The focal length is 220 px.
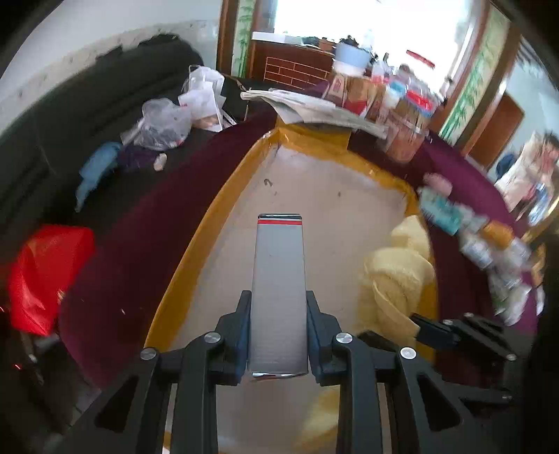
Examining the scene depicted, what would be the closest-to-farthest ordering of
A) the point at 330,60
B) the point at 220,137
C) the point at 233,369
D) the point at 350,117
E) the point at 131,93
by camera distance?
the point at 233,369
the point at 350,117
the point at 220,137
the point at 131,93
the point at 330,60

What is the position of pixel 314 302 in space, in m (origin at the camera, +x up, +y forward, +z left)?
(-0.031, 0.101, -0.019)

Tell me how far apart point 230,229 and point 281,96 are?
0.602 feet

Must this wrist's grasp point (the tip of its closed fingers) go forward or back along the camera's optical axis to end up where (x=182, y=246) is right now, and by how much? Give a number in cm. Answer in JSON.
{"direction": "forward", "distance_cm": 4.3}

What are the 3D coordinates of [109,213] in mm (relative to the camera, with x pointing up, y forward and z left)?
(91, 565, 566)

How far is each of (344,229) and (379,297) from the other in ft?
0.33

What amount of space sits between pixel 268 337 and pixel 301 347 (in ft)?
0.05

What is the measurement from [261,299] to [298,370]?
0.04 meters

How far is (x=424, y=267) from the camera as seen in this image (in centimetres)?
11.3

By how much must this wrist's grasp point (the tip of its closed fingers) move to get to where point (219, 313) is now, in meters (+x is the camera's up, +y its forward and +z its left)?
(-0.019, 0.018, 0.042)

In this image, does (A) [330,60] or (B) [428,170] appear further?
(A) [330,60]

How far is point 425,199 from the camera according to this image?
25.1 cm

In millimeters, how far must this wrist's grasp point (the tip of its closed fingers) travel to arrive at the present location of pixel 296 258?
34

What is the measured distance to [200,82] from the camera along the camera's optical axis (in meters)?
0.74

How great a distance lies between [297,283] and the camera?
103 mm

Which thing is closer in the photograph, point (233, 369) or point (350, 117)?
point (233, 369)

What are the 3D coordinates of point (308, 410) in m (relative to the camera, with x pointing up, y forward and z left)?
(-0.121, 0.117, -0.023)

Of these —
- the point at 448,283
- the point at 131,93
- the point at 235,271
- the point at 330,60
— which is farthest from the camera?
the point at 330,60

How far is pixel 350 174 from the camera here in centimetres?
23.7

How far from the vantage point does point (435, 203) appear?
0.811 ft

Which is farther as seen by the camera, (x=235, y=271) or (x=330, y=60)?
(x=330, y=60)

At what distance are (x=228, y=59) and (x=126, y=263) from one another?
1633 millimetres

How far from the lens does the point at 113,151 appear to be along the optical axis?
0.62m

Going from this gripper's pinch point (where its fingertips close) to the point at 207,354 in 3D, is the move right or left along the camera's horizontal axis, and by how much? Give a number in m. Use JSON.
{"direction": "left", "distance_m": 0.025}

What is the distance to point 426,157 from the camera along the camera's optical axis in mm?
385

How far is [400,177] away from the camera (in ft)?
0.98

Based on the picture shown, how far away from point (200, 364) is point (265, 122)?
0.34m
